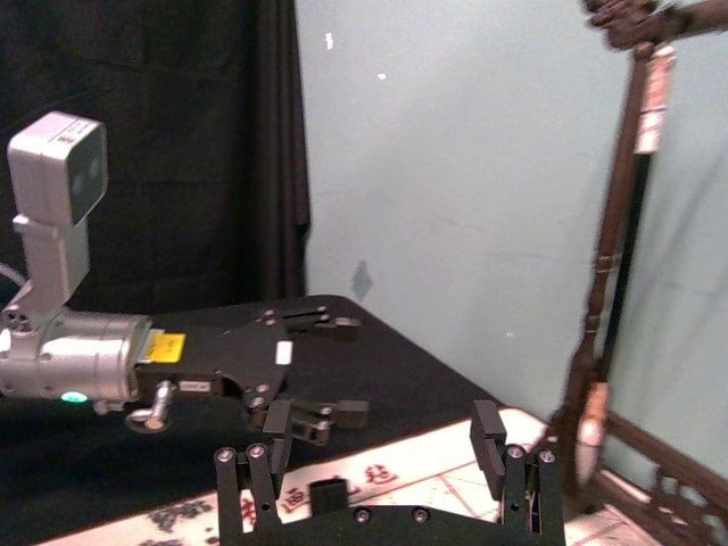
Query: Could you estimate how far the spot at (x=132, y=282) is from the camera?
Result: 82.2 centimeters
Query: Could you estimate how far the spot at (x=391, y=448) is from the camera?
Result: 40.9 centimeters
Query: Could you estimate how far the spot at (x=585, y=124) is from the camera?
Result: 39.2 centimeters
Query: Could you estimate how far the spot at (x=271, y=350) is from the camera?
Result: 29.5 centimeters
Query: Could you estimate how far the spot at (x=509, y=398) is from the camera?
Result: 49.0 centimeters
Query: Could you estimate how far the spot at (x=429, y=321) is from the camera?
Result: 61.6 centimeters
